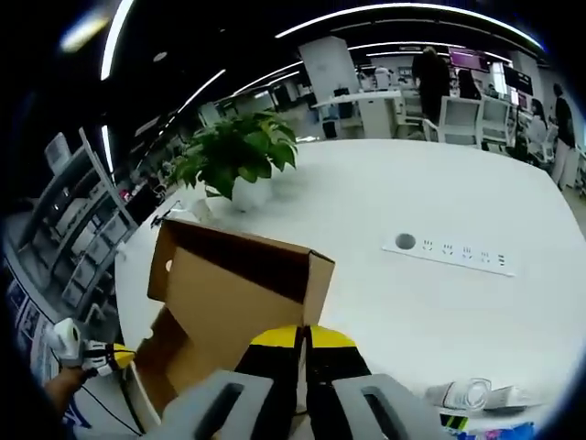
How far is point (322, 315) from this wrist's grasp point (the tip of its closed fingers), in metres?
0.18

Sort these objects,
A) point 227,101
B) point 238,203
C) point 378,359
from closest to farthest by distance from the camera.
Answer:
point 378,359, point 238,203, point 227,101

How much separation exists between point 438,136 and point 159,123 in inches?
264.28

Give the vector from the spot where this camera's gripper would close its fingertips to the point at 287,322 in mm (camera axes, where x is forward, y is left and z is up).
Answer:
(22, 23, -17)

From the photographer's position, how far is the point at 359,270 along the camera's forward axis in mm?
330

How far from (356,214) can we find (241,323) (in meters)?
0.35

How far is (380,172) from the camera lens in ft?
1.77

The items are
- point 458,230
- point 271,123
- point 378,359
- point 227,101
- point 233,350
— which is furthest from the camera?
point 227,101

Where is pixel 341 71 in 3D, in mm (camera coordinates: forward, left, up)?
(3546, -1029, 4192)

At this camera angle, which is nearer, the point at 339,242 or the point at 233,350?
the point at 233,350

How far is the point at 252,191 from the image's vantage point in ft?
1.81

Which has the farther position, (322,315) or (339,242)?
(339,242)

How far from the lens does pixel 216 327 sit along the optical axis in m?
0.19

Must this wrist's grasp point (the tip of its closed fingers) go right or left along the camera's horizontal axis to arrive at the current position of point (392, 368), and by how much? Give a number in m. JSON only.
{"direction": "right", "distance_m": 0.110}

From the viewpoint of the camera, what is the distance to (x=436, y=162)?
0.50 m

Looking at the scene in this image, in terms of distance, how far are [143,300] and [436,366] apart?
76.9 centimetres

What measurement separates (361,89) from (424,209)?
486.7 centimetres

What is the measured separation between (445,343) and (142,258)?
108.3cm

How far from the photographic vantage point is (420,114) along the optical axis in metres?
1.91

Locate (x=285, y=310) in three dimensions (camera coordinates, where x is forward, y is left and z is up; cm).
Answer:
(15.5, 1.4, -6.3)

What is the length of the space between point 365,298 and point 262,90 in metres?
6.22

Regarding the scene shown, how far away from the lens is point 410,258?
0.31 metres

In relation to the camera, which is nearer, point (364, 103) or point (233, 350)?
point (233, 350)

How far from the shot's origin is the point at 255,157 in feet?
1.54

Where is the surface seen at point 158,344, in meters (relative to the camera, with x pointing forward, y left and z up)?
(0.241, 0.262, -0.200)

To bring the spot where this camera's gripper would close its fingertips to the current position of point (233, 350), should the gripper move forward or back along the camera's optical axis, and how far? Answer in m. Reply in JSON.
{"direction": "forward", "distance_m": 0.044}

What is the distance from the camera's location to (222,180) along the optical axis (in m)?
0.43
